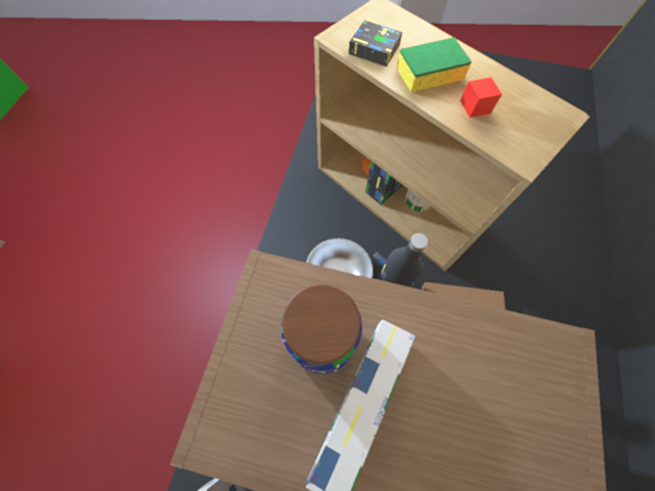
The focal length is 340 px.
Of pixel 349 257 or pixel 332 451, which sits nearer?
pixel 332 451

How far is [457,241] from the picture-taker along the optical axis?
0.923 meters

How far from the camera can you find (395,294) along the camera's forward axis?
44.3cm

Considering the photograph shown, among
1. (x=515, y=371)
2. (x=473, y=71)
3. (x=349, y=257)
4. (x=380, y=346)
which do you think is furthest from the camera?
(x=349, y=257)

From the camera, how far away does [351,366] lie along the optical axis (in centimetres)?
40.6

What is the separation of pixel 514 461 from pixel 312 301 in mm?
289

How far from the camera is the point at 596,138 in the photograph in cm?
109.0

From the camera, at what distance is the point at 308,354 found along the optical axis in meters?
0.303

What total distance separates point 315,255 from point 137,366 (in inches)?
45.34

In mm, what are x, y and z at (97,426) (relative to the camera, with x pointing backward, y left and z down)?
(-1405, 962, 757)

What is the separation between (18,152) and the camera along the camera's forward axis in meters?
1.982

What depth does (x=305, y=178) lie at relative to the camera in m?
1.020

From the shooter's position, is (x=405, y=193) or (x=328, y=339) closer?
(x=328, y=339)

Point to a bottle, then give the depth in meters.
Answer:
(405, 262), 0.662 meters

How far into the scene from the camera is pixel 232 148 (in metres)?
2.003

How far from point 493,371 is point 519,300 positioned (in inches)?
21.69

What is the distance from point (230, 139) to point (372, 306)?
1.865 m

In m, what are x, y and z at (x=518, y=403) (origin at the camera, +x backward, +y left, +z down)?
(-0.391, -0.222, 0.184)

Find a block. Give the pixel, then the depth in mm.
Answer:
(480, 97), 540 mm

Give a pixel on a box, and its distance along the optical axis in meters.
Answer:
(375, 43), 0.613 meters

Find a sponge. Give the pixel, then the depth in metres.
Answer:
(433, 63), 0.577 metres
